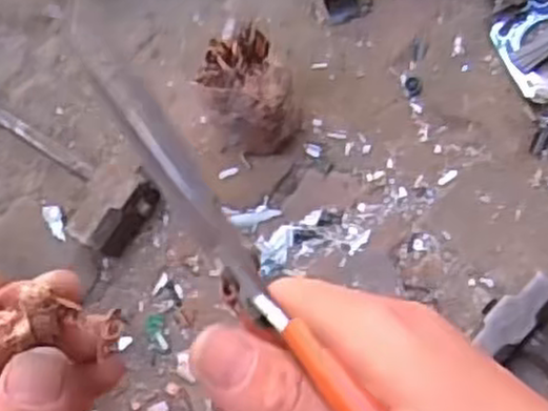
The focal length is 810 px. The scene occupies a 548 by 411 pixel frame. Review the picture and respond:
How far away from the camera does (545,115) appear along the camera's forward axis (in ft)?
2.554

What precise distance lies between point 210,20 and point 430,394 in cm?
73.1

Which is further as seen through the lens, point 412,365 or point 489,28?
point 489,28

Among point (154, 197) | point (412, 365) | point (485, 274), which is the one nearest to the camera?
point (412, 365)

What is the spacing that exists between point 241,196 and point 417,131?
7.51 inches

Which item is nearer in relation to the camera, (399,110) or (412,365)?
(412,365)

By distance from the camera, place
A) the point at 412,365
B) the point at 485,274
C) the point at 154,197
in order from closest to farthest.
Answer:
the point at 412,365, the point at 485,274, the point at 154,197

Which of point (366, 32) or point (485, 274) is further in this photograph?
point (366, 32)

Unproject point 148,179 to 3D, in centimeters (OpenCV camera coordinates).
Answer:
(-12.4, -2.6, 83.0)

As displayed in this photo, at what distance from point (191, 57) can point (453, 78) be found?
0.912 ft

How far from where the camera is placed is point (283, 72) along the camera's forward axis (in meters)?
0.771

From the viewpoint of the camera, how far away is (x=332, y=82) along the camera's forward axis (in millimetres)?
848

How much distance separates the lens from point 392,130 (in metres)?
0.819

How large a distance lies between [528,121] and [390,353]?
2.015 ft

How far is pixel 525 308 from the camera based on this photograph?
27.58 inches

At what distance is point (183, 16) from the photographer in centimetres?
90.6

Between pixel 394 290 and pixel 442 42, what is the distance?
0.267 metres

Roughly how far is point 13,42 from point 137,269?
30.6cm

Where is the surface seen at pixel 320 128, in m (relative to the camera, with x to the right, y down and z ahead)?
(0.049, -0.079, 0.837)

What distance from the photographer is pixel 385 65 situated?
0.836 m

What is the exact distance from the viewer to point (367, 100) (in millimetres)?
832

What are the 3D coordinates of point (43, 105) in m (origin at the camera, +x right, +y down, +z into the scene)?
(-0.258, -0.112, 0.947)

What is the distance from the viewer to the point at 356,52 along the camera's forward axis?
0.849m
